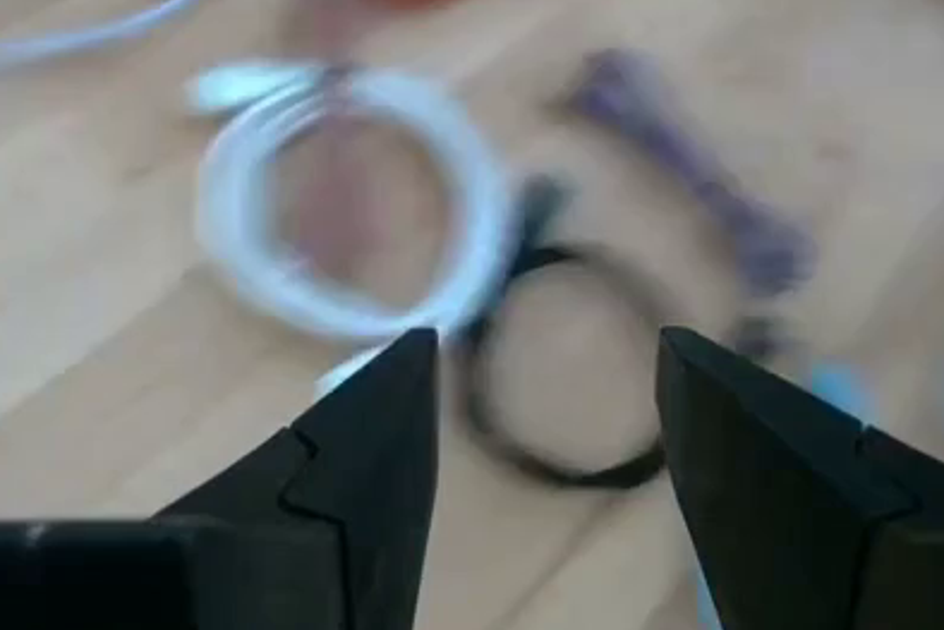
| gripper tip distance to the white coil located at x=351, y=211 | 254 mm |
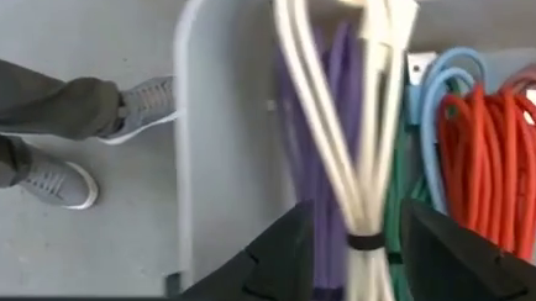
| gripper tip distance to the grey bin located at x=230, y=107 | 50 mm |
